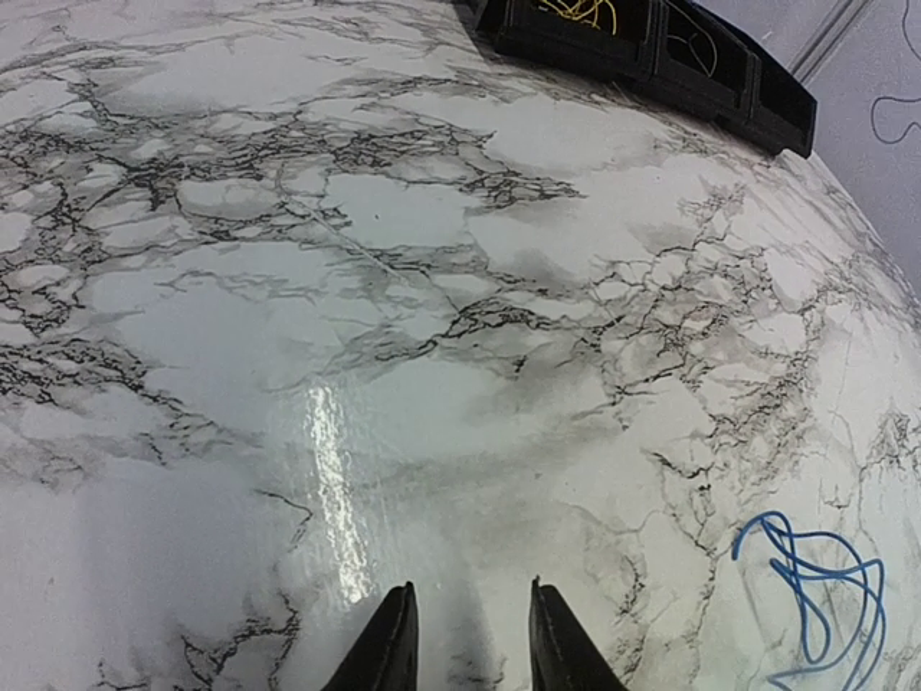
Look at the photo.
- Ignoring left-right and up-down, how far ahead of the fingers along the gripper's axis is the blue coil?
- 0.04 metres
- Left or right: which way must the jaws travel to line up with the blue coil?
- Right
